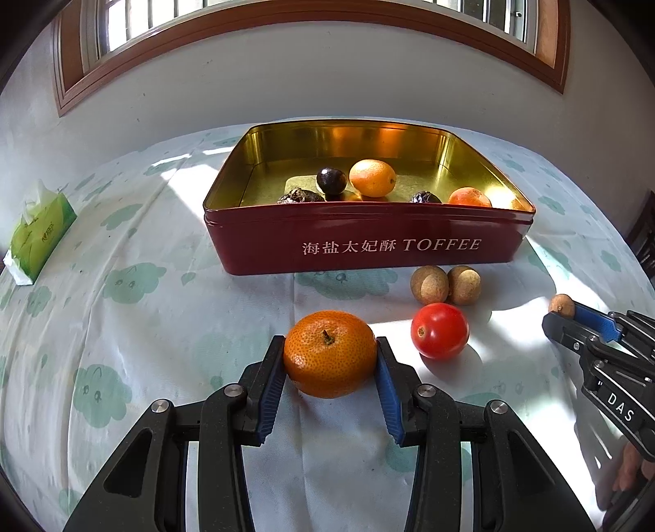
Query: I'm wondering how far the red tomato at (440, 327) is from the reddish orange at (330, 348). (Unit: centimetres) A rough figure will do.
Result: Estimated: 5 cm.
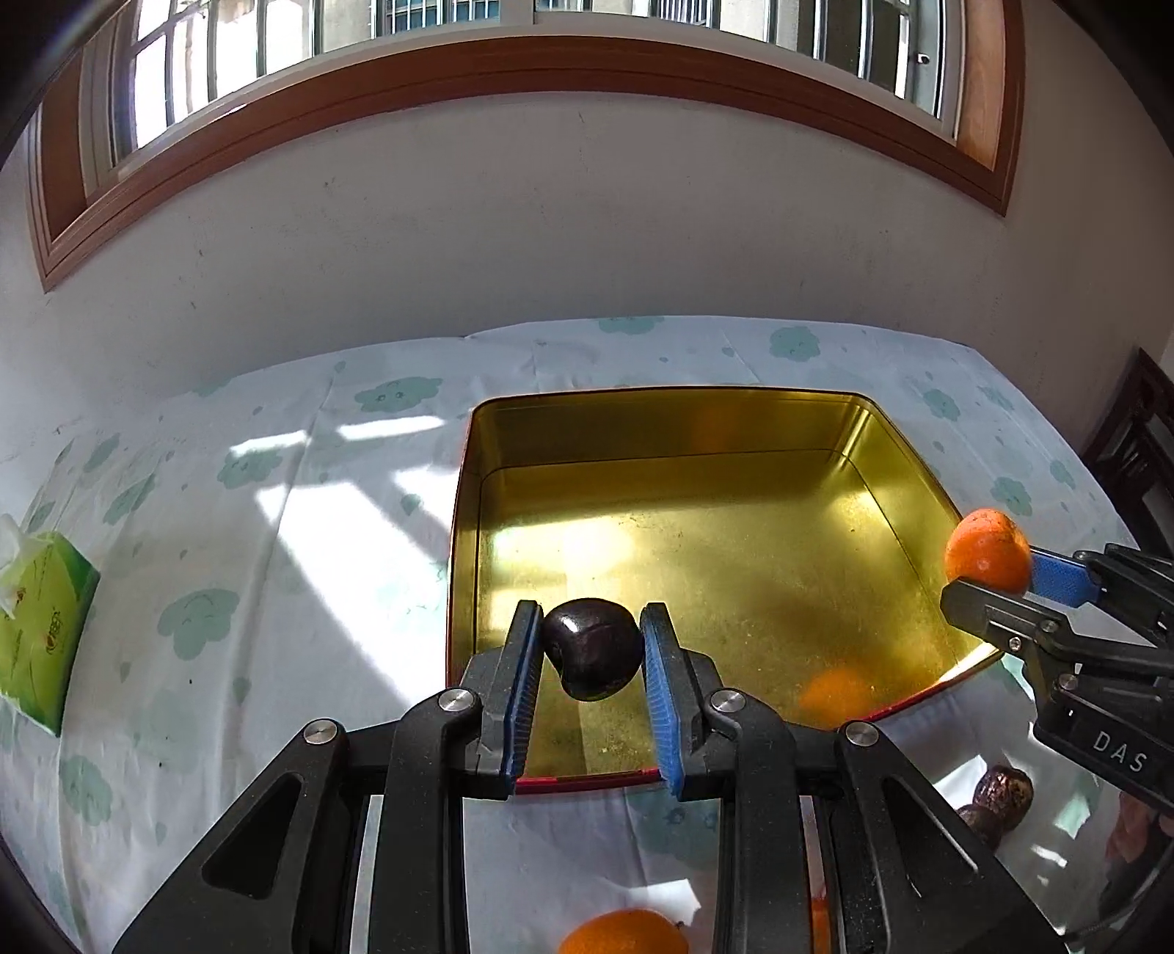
Query: I'm wondering how far the small dark round fruit at (593, 641) is from the gold tin tray at (789, 528). (Unit: centimetres) A rough figure will do.
Result: Estimated: 17 cm.
